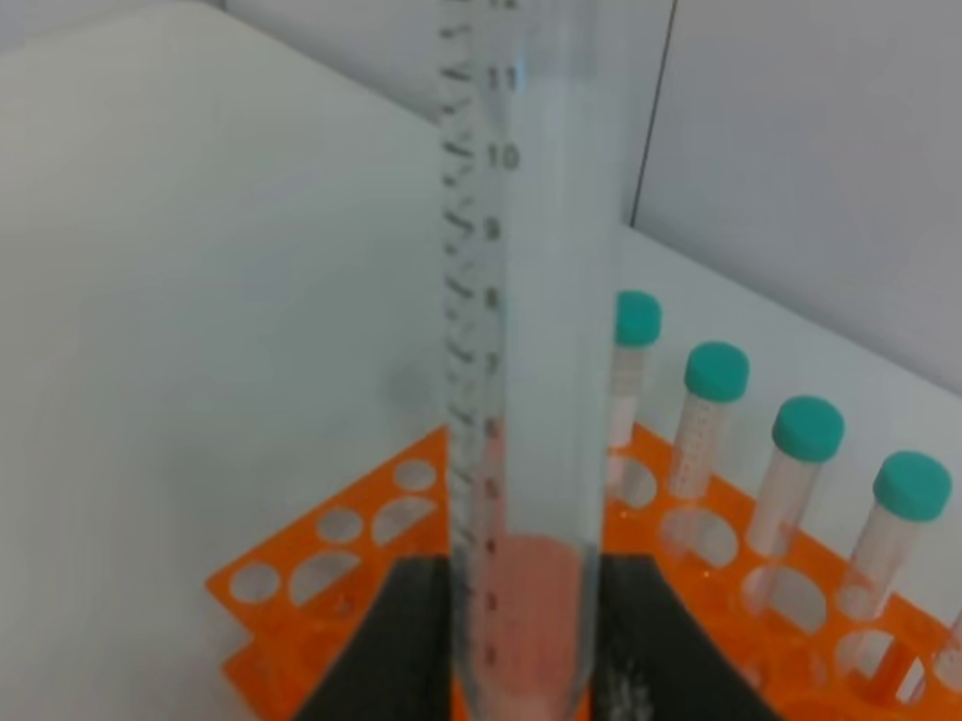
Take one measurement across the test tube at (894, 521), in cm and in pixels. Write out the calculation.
Actual size ≈ 6.1 cm
Edges: (848, 616), (927, 457)
Size in pixels = √((927 − 848)² + (616 − 457)²) = 178 px
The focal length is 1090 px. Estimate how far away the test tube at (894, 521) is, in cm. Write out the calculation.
Depth = focal length × actual size / size in pixels = 1090 × 6.1 / 178 = 37.4 cm
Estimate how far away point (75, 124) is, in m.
0.682
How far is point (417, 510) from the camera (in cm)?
45.3
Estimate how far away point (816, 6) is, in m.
0.506
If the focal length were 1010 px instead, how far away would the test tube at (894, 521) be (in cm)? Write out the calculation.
Depth = focal length × actual size / size in pixels = 1010 × 6.1 / 178 = 34.6 cm
